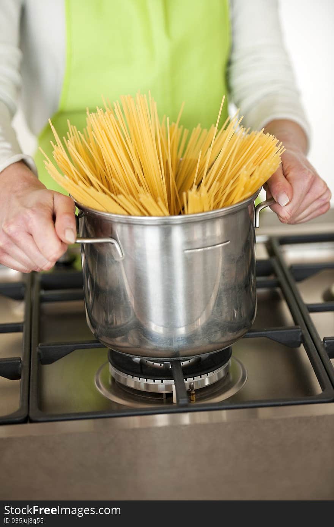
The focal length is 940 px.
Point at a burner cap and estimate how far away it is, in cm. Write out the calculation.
Pixel: (163, 371)
Edge pixels: (110, 372), (227, 369)
Size in the image = sqrt((227 - 110)^2 + (372 - 369)^2) = 117 px
Actual size ≈ 14.3 cm
Distance = focal length * actual size / size in the image = 940 * 14.3 / 117 = 114.9 cm
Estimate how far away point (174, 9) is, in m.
1.476
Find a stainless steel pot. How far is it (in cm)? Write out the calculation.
Pixel: (170, 279)
Edge pixels: (84, 288), (254, 272)
Size in the image = sqrt((254 - 84)^2 + (288 - 272)^2) = 171 px
Actual size ≈ 19.0 cm
Distance = focal length * actual size / size in the image = 940 * 19.0 / 171 = 104.4 cm
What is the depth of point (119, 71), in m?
1.479
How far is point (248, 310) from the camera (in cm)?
110.4
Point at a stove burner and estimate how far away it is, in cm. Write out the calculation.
Pixel: (167, 398)
Edge pixels: (100, 392), (244, 383)
Size in the image = sqrt((244 - 100)^2 + (392 - 383)^2) = 144 px
Actual size ≈ 17.6 cm
Distance = focal length * actual size / size in the image = 940 * 17.6 / 144 = 114.9 cm
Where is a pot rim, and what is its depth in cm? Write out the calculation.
Pixel: (169, 218)
Edge pixels: (82, 210), (254, 199)
Size in the image = sqrt((254 - 82)^2 + (210 - 199)^2) = 172 px
Actual size ≈ 18.3 cm
Distance = focal length * actual size / size in the image = 940 * 18.3 / 172 = 100.0 cm
